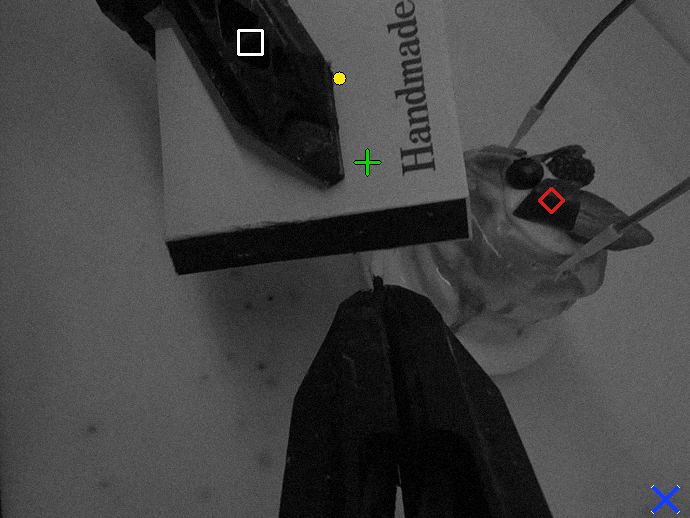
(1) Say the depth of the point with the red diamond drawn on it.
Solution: 16.5 cm.
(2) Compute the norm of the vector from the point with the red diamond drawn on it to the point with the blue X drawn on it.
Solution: 19.7 cm.
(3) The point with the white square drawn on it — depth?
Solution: 10.7 cm.
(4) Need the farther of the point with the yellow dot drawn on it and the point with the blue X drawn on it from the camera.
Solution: The point with the blue X drawn on it.
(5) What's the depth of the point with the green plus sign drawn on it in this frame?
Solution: 10.5 cm.
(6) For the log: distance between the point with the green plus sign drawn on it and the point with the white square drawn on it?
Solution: 4.3 cm.
